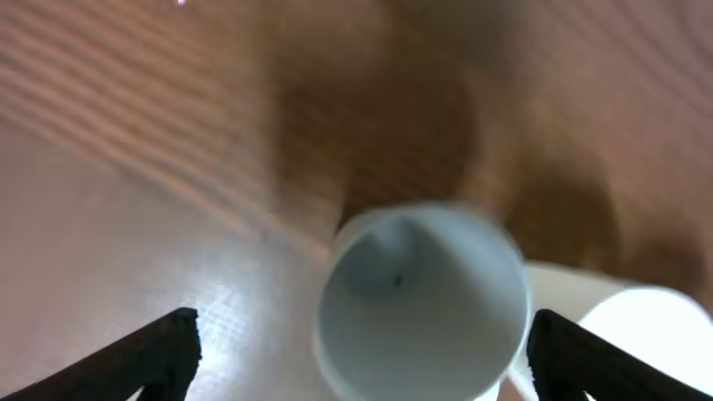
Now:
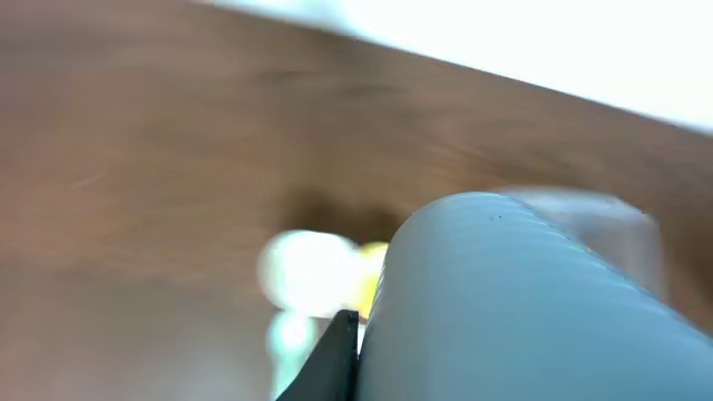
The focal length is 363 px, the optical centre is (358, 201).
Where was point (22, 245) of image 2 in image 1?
[22, 99]
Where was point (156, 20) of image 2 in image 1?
out of view
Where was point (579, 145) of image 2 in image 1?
out of view
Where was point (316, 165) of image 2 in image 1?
[592, 109]
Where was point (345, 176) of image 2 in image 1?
[632, 147]
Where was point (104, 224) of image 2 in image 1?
[181, 103]
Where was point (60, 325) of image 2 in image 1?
[72, 274]
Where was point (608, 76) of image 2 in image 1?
out of view
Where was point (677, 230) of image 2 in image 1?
out of view
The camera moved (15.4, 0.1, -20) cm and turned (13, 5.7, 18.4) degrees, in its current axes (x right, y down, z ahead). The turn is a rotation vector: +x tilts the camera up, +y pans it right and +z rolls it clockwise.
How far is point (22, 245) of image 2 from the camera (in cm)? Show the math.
Same point in image 1: (22, 99)
Lens distortion: small
With the camera's turn undone = (22, 99) rotated by (-13, -5.7, -18.4) degrees = (-54, 304)
Disparity in x = -54 - 22 = -76 px
Pixels from centre = -54 - 358 = -412 px
Depth = (focal length · move right - pixels from centre · move ahead) / disparity = (363 · 15.4 - (-412) · (-20)) / (-76) = (5590.2 - 8240) / (-76) = -2649.8 / (-76) = 34.9 cm
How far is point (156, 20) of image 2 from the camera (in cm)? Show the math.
Same point in image 1: out of view, so can't triangulate
Depth ≈ 43.3 cm
